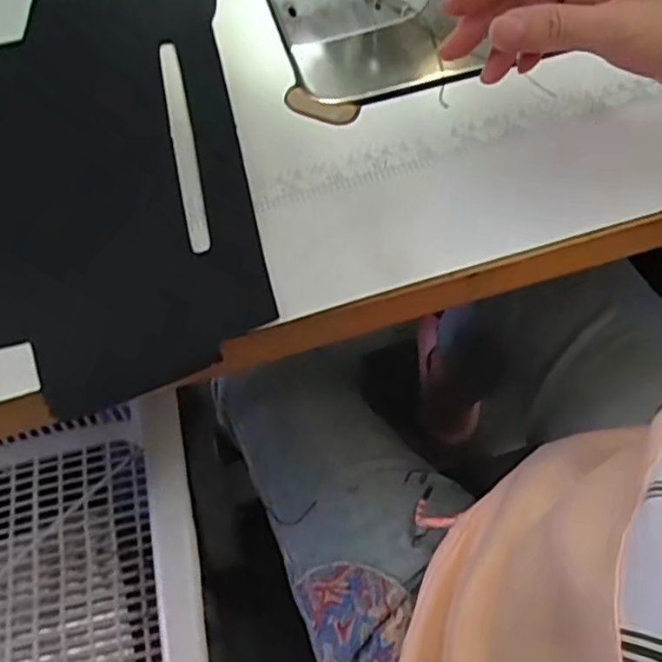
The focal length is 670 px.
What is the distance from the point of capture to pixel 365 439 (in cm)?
54.4

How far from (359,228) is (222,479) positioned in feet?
2.09

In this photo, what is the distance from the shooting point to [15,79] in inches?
16.39

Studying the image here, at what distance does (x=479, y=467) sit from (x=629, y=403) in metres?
0.46

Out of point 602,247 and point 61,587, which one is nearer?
point 602,247

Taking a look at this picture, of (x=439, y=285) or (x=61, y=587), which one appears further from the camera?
(x=61, y=587)

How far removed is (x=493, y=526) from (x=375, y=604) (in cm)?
10.1

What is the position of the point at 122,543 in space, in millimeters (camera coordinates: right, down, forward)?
(-163, 167, 526)

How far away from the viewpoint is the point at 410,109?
1.226 ft

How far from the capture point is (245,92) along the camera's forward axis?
38.9cm

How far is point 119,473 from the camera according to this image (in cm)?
54.8

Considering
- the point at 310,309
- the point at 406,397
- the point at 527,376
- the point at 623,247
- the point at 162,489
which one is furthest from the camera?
the point at 406,397

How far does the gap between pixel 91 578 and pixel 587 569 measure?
1.328 feet

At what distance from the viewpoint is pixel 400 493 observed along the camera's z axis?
0.49 metres

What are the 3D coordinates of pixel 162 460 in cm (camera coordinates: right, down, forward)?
(-10.5, 8.0, 41.5)

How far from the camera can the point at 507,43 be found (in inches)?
11.96

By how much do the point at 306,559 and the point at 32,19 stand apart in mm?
409

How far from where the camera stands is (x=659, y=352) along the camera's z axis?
0.50 metres

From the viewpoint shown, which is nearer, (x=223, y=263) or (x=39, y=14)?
(x=223, y=263)

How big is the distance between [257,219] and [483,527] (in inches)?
8.75

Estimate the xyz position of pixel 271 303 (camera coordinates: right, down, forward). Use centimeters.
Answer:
(-2.9, -1.3, 32.7)

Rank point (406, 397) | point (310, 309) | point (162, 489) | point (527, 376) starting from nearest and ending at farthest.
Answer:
point (310, 309) → point (162, 489) → point (527, 376) → point (406, 397)

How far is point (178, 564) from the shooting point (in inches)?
15.20
